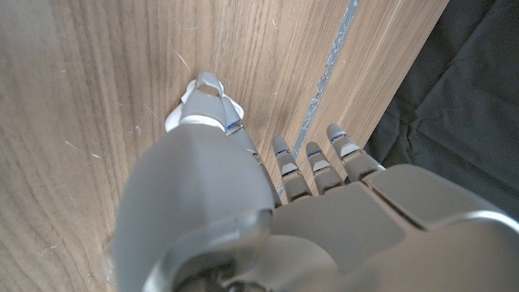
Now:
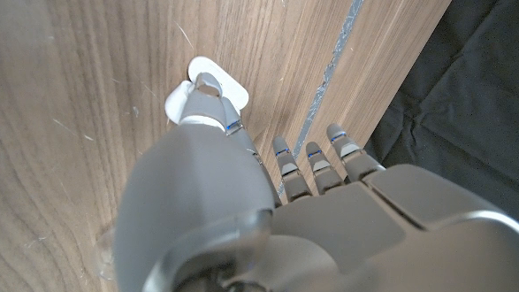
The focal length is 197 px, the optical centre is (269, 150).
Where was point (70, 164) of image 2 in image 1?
[79, 179]
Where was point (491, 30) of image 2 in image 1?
[482, 38]
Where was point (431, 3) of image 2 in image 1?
[423, 14]
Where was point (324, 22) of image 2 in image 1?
[315, 39]
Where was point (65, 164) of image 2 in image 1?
[75, 179]
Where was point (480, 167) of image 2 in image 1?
[474, 172]
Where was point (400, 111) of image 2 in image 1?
[396, 117]
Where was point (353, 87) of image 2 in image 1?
[347, 96]
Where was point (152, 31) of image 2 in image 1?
[153, 59]
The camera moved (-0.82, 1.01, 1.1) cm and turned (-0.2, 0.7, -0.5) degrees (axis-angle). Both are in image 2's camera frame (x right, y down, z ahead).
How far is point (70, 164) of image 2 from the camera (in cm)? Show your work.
Match in image 1: (79, 179)
Lens distortion: small
Corrected for the turn = (79, 179) rotated by (0.2, -0.7, 0.5) degrees = (74, 177)
Shift in y = 177 - 164 = 13 px
Pixels from centre = 177 - 150 = 27 px
Depth = (focal length * move down - pixels from centre * move ahead) / shift = (197 * 1.01 - 27 * 1.1) / 13 = (198.97 - 29.7) / 13 = 169.27 / 13 = 13.0 cm
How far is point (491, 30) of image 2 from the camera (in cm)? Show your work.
Match in image 1: (482, 38)
Lens distortion: small, but non-square pixels can throw off triangulation
Depth by eye ~ 31.8 cm
